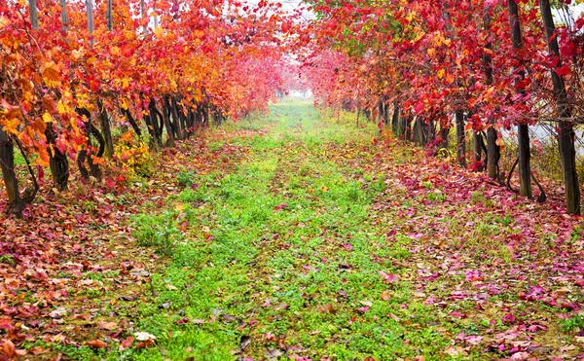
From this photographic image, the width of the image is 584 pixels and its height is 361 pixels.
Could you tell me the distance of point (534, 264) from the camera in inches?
277

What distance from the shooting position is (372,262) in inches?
301

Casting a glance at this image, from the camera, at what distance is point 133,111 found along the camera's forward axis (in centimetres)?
1714

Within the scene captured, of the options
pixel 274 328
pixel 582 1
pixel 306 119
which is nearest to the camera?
pixel 274 328

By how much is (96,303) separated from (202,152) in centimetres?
1347

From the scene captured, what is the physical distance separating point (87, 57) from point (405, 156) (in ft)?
40.0

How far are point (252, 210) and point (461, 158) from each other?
7.26 m

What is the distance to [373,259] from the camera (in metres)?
7.79

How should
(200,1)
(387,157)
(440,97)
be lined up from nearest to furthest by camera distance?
1. (440,97)
2. (200,1)
3. (387,157)

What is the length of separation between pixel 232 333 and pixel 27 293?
8.18ft

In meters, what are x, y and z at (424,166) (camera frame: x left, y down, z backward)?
(-4.10, -0.42, -14.70)

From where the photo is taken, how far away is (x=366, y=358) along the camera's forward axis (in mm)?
4762

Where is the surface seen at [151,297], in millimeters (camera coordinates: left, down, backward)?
(1790, 1486, -6066)

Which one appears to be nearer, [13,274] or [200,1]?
[13,274]

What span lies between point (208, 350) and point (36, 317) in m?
1.89

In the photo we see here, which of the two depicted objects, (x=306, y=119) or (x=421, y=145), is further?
(x=306, y=119)

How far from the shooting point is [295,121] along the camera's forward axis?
40000mm

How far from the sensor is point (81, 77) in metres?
7.91

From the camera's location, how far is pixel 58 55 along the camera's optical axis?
5.99 metres

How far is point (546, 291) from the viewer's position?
614 centimetres

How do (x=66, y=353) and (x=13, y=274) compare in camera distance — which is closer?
(x=66, y=353)

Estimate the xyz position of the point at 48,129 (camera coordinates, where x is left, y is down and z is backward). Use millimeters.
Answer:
(3966, -823, -7754)

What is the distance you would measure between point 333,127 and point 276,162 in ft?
48.1
